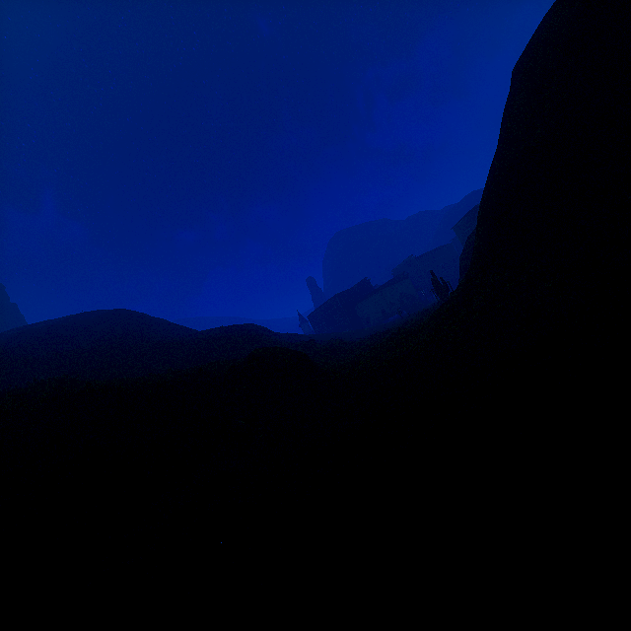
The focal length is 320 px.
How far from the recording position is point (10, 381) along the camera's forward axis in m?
27.0

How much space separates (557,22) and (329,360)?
2293 centimetres

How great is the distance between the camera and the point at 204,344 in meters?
36.7

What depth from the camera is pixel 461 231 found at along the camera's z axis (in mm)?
59125

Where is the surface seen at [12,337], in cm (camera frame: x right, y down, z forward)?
(-3952, 289, 4112)

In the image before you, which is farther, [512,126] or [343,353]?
[343,353]

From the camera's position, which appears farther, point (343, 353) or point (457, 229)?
point (457, 229)

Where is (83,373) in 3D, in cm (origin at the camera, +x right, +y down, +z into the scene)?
(-2005, 498, 2725)

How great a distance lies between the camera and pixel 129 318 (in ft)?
151

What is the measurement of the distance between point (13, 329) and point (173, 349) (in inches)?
1312

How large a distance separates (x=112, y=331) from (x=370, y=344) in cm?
3293

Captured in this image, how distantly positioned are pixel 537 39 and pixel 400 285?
55539 millimetres

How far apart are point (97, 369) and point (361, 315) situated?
54.8m

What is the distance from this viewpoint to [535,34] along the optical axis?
1588cm

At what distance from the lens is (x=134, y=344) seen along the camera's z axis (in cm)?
3628

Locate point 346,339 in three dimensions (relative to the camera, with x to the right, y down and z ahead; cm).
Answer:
(483, 376, 4909)

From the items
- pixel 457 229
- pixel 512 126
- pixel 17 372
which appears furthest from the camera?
pixel 457 229

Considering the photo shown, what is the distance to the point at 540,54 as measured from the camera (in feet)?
46.8

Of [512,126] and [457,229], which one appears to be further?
[457,229]

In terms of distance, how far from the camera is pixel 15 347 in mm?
35094

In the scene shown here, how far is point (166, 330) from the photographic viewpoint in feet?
149

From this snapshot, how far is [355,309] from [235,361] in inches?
2112

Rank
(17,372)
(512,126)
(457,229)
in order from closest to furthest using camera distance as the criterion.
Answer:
1. (512,126)
2. (17,372)
3. (457,229)
